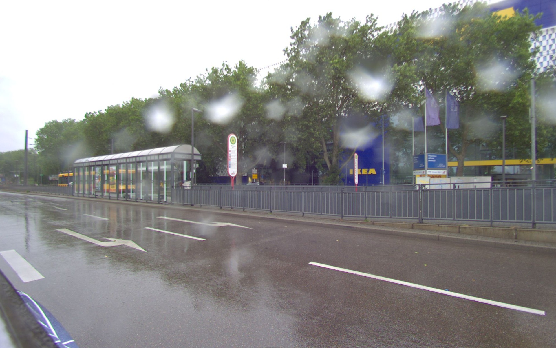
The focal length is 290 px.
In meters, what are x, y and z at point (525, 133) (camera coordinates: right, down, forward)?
(22.51, -3.45, 25.87)

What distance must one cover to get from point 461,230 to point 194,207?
415 inches

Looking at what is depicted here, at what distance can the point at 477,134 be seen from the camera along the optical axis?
97.0 feet

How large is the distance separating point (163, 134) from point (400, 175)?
4555cm

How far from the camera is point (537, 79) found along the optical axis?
5960 mm

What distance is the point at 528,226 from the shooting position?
19.2 feet

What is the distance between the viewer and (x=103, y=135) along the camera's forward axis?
6006cm

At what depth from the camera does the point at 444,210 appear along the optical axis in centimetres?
680

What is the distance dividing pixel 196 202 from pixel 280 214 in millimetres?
5081

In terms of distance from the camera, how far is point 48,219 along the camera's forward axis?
11.3m

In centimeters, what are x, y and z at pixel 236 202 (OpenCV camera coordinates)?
(-149, 114, 1154)

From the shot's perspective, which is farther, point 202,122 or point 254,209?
point 202,122

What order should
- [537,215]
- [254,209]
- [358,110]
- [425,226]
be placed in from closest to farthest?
[537,215] → [425,226] → [254,209] → [358,110]

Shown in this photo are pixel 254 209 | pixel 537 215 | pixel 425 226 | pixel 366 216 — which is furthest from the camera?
pixel 254 209

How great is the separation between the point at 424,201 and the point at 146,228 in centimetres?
1639

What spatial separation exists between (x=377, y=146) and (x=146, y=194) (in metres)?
49.1

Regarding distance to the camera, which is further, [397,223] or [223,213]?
[223,213]

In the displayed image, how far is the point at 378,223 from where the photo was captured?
25.3 ft

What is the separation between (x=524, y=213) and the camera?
588 centimetres

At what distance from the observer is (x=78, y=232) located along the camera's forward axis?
8.12 meters

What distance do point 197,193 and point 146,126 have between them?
47.7m

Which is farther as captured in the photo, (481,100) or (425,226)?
(481,100)

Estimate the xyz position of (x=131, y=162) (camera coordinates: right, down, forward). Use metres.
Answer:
(-8.88, -0.64, 17.98)
